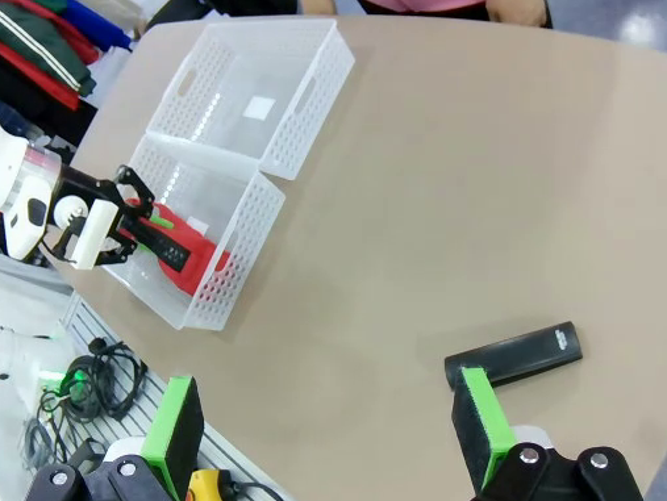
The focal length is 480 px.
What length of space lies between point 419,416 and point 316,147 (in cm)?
35.3

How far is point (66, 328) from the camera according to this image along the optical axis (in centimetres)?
104.4

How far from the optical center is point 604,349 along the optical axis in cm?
36.3

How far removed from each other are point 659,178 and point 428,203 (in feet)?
0.80

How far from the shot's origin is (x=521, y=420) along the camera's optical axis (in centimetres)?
38.1

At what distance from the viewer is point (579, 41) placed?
0.46 metres

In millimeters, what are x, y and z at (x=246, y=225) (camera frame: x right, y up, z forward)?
(-103, 30, 559)

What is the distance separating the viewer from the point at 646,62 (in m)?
0.41

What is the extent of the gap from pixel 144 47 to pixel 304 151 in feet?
2.20

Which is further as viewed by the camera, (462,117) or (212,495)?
(212,495)

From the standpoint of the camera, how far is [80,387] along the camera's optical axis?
900mm

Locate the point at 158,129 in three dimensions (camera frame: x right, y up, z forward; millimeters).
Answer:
(-280, 195, 716)

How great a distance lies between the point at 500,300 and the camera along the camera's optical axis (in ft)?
1.40

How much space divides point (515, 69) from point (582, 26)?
1.30 metres

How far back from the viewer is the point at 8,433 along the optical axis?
1.56 m

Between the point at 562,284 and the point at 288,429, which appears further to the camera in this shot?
the point at 288,429

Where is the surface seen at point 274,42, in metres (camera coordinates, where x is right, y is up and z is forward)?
(-0.089, 0.316, 0.677)

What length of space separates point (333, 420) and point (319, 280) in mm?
156

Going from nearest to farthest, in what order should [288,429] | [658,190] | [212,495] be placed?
[658,190] < [288,429] < [212,495]

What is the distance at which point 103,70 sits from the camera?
1.94 m

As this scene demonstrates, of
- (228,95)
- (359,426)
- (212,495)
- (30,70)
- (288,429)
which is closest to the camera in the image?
(359,426)

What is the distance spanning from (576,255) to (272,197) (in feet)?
1.16

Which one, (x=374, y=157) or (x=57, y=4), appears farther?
(x=57, y=4)
